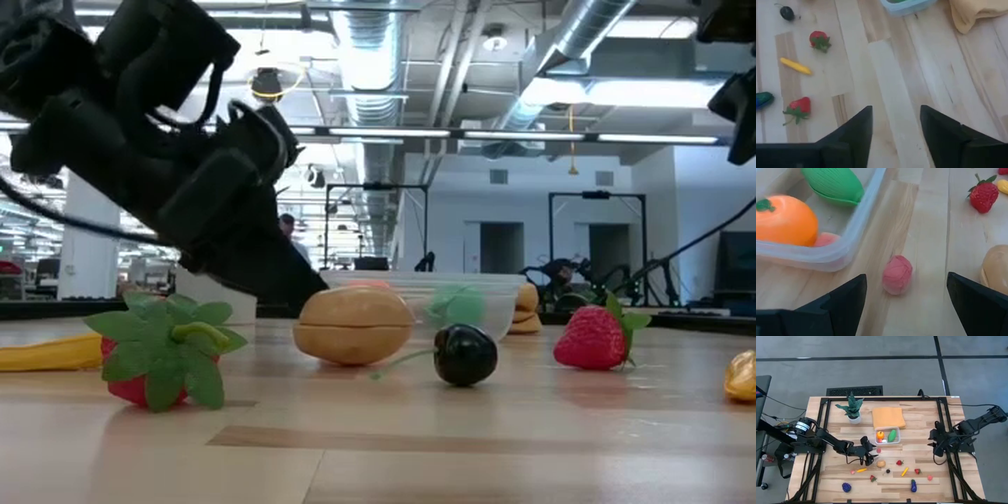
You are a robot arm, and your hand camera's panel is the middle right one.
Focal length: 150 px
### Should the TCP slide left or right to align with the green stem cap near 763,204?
Left

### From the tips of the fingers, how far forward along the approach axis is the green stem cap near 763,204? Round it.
1 inch

